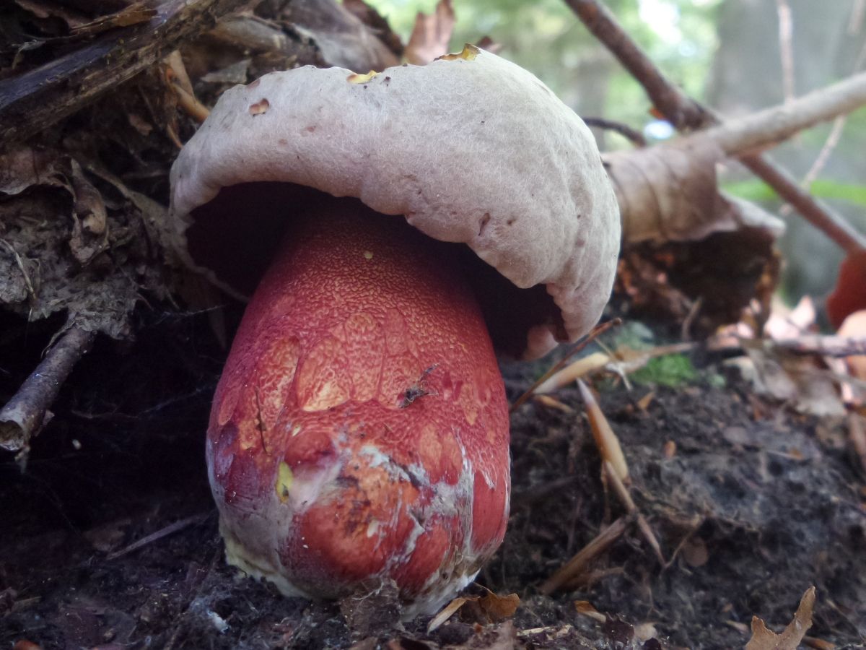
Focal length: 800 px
The range from the camera to the whitish mushroom cap seen at (429, 167) is 153 millimeters.
The camera depth at the thin branch seen at (159, 534) is 185 millimeters.
The photo places the mushroom seen at (386, 310) at a depth of 178 millimeters.
From the mushroom base seen at (359, 417) to the whitish mushroom cap seen at (429, 167) it is 52 millimeters.
The distance between the lens and the mushroom base seen at (359, 417) is 162 millimeters.
The camera depth at the point at (457, 224) is 157 millimeters.
